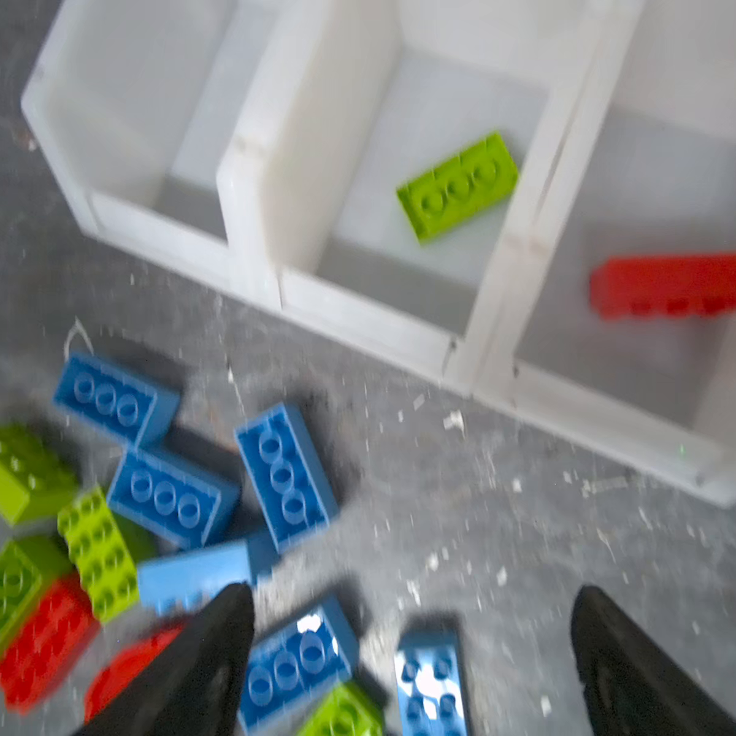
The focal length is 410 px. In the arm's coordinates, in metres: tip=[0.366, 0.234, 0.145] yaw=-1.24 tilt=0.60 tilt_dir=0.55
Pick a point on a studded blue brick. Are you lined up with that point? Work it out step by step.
Studded blue brick: pixel (306, 657)
Going straight down, the gripper lands at: (445, 496)
Error right in the image ≈ -0.071 m
Error up in the image ≈ -0.074 m
Image right, in the arm's axes = (cos(yaw), sin(yaw)) = (cos(-1.24), sin(-1.24)) = (0.325, -0.946)
Image up, in the arm's axes = (-sin(yaw), cos(yaw)) = (0.946, 0.325)
Move = error right × image right + error up × image up = -0.071 × (0.325, -0.946) + (-0.074) × (0.946, 0.325) = (-0.093, 0.043) m
Goal = tip + move = (0.366, 0.234) + (-0.093, 0.043) = (0.273, 0.277) m
Length of the move = √((-0.093)² + 0.043²) = 0.102 m
Lined up (within 0.02 m)? 0.102 ≥ 0.02, so no
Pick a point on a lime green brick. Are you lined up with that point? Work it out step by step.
Lime green brick: pixel (29, 563)
Going straight down, the gripper lands at: (445, 496)
Error right in the image ≈ -0.238 m
Error up in the image ≈ -0.037 m
Image right, in the arm's axes = (cos(yaw), sin(yaw)) = (cos(-1.24), sin(-1.24)) = (0.325, -0.946)
Image up, in the arm's axes = (-sin(yaw), cos(yaw)) = (0.946, 0.325)
Move = error right × image right + error up × image up = -0.238 × (0.325, -0.946) + (-0.037) × (0.946, 0.325) = (-0.112, 0.213) m
Goal = tip + move = (0.366, 0.234) + (-0.112, 0.213) = (0.254, 0.447) m
Length of the move = √((-0.112)² + 0.213²) = 0.241 m
Lined up (within 0.02 m)? 0.241 ≥ 0.02, so no
